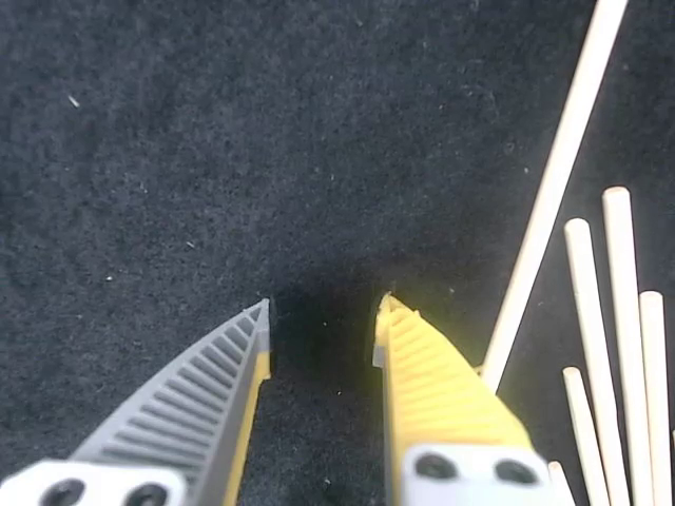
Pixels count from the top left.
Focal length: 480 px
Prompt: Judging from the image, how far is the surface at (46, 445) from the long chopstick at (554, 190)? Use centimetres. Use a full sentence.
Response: Measured point to point, the surface at (46, 445) and the long chopstick at (554, 190) are 15.8 centimetres apart.

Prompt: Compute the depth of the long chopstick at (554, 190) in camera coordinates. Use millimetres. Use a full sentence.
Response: The long chopstick at (554, 190) sits 122 millimetres from the camera.

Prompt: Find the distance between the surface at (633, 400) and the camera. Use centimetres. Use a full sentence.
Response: The distance between the lens and the surface at (633, 400) is 14.3 centimetres.

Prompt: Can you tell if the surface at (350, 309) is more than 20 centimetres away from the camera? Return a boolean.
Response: false

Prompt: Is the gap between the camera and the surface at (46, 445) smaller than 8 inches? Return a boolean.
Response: true

